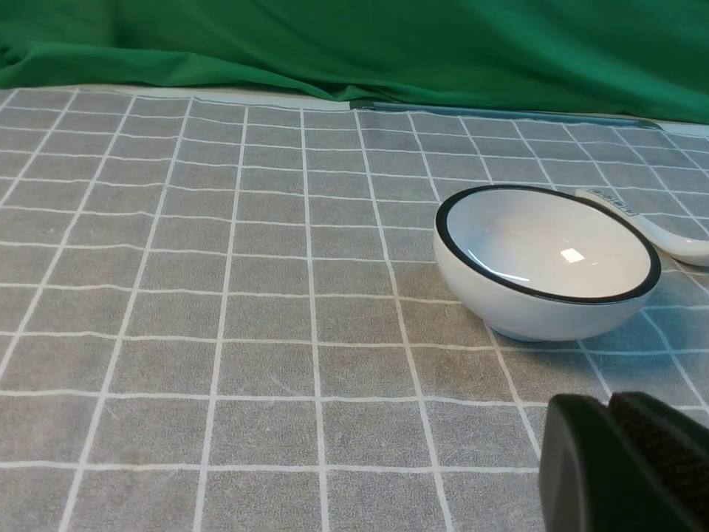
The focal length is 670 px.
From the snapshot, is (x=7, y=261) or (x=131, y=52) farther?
(x=131, y=52)

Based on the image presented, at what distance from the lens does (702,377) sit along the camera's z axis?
350 millimetres

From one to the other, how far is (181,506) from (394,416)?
0.10 metres

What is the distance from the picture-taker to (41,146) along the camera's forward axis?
1.550ft

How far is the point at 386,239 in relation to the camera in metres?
0.42

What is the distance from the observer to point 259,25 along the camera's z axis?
58.7cm

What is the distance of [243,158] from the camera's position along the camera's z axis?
19.46 inches

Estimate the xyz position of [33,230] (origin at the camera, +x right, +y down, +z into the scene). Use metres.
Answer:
(-0.186, -0.020, 0.385)

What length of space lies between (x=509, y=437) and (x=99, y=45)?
0.48m

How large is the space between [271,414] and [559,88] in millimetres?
474

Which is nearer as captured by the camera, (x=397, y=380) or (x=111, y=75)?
(x=397, y=380)

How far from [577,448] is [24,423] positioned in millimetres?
245

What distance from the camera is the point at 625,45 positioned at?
626 millimetres

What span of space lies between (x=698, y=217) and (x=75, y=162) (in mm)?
449

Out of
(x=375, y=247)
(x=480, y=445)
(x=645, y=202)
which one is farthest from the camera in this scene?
(x=645, y=202)

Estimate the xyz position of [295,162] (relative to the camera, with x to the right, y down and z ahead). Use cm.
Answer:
(-4.4, -7.8, 50.0)

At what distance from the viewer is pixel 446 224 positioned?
0.34 metres

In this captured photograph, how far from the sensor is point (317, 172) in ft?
1.61

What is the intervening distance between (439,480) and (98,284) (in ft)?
0.67

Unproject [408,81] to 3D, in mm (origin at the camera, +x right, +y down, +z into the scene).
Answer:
(49, -170, 621)

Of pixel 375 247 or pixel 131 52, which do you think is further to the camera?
pixel 131 52

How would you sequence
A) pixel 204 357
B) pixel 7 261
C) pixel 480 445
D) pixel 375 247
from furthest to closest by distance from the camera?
pixel 375 247, pixel 7 261, pixel 204 357, pixel 480 445

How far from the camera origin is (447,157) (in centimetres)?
53.6
